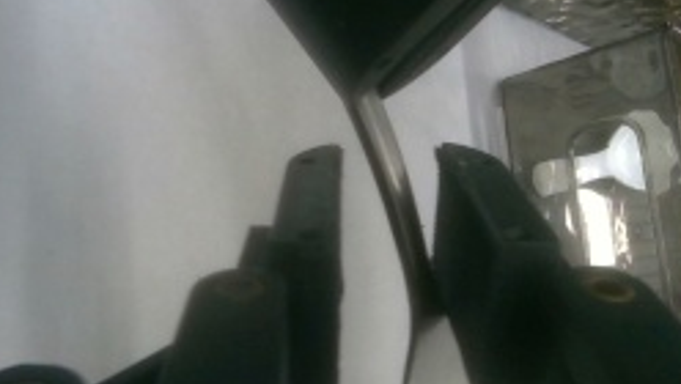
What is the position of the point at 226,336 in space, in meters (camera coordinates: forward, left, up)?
(0.061, 0.011, -0.014)

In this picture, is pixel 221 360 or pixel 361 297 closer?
pixel 221 360

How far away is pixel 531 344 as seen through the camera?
7.6cm

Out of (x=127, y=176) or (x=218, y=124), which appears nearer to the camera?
(x=127, y=176)

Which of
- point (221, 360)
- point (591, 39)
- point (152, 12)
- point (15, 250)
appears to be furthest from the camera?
point (591, 39)

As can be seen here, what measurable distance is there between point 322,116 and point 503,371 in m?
0.14

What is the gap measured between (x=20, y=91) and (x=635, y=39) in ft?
0.71

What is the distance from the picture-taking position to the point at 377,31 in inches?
2.95

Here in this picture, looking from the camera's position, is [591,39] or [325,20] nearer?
[325,20]

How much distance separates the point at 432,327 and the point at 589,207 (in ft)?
0.57

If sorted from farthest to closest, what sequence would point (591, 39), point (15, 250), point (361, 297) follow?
point (591, 39), point (361, 297), point (15, 250)

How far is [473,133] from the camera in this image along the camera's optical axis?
0.862ft

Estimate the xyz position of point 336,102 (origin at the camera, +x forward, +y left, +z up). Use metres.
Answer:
(0.208, 0.001, 0.031)

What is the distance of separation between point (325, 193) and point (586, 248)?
0.617ft

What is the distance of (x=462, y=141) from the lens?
0.838ft

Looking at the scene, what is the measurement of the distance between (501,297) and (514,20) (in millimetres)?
257

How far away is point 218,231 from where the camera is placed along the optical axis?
17.1cm

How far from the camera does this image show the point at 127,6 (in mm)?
160

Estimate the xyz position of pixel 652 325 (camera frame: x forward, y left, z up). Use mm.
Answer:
(63, -32, -14)

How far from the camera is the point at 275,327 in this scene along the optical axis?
0.06 metres

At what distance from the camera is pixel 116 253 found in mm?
151

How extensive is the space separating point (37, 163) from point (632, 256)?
0.21 metres

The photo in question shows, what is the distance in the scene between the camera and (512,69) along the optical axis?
11.46 inches
